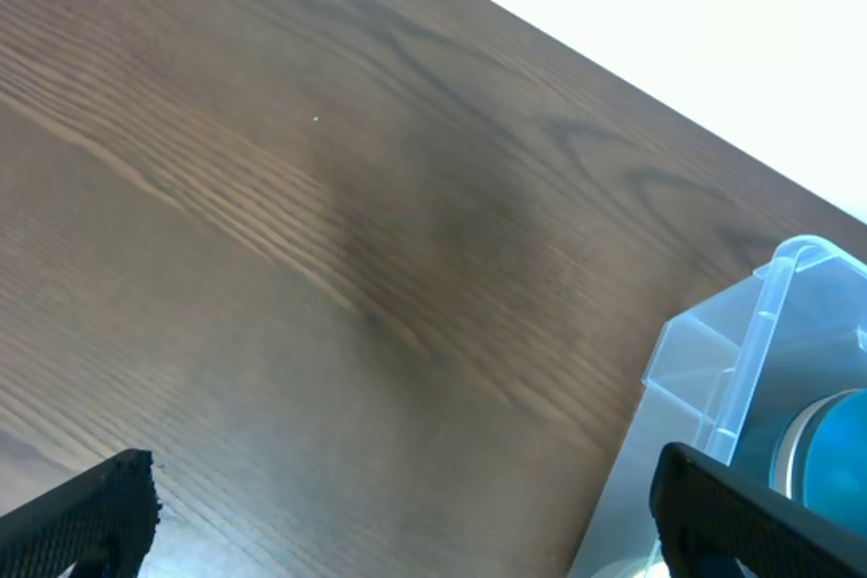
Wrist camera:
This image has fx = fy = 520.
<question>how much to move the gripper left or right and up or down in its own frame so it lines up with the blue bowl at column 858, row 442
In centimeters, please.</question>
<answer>It's 30.2 centimeters to the right and 16.4 centimeters down.</answer>
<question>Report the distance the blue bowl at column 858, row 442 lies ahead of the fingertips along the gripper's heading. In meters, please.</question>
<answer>Roughly 0.187 meters ahead of the tips.</answer>
